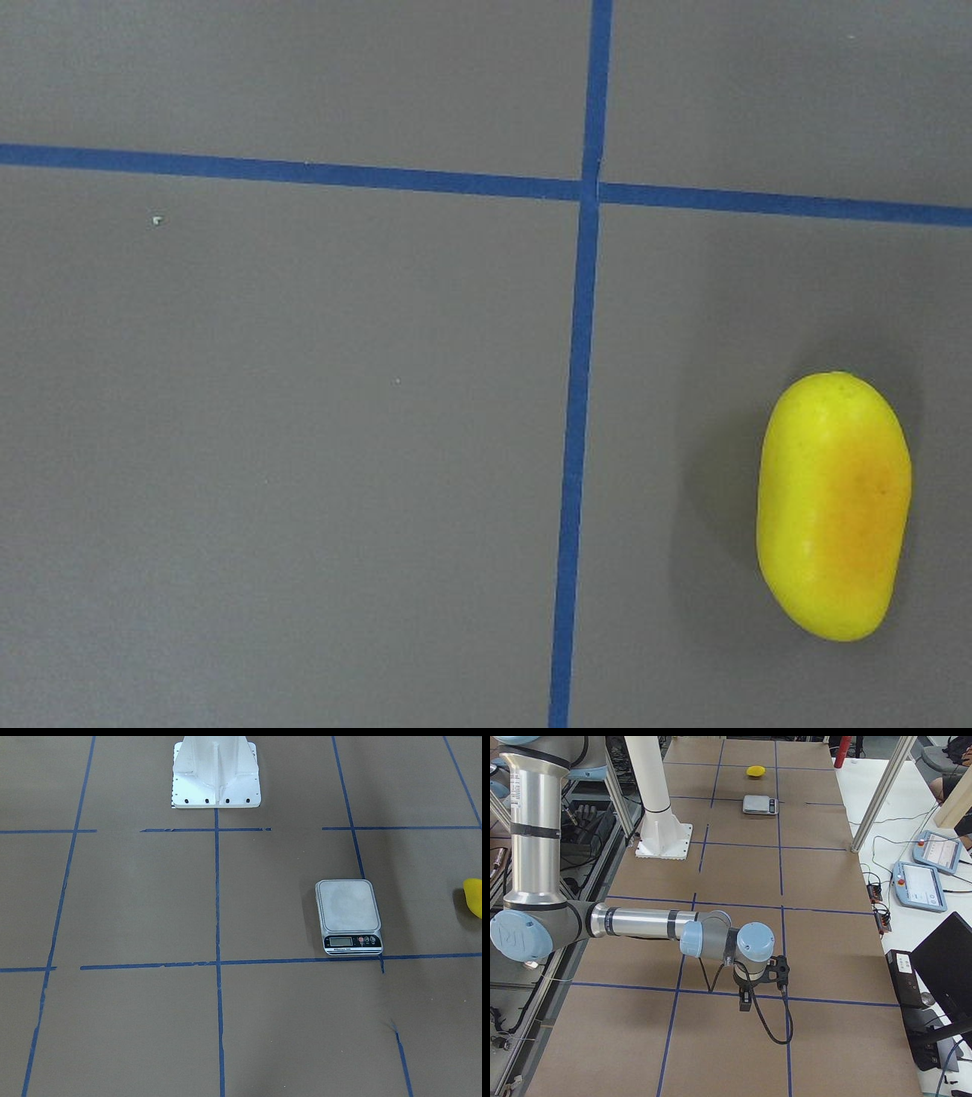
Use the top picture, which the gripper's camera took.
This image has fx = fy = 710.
Question: Can u tell how long the mango at pixel [834, 505] is
Answer: 11.3 centimeters

Question: What depth would a depth sensor at the camera report for the mango at pixel [834, 505]?
Answer: 29.3 centimeters

